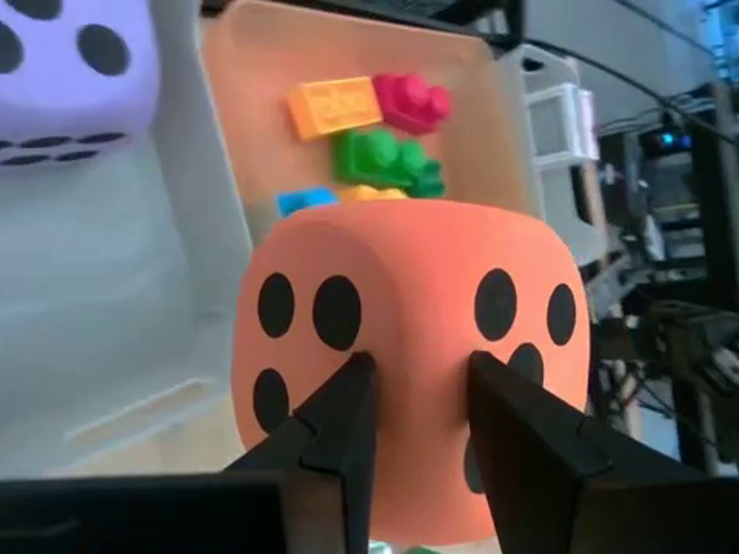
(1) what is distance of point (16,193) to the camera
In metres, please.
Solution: about 0.210 metres
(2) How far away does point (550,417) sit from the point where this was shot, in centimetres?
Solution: about 7.3 centimetres
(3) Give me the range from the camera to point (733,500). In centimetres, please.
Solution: about 3.5 centimetres
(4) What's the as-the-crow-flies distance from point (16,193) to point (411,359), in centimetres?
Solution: about 19.9 centimetres
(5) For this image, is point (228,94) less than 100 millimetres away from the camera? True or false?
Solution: false
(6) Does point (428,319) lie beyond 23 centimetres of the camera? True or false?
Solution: false
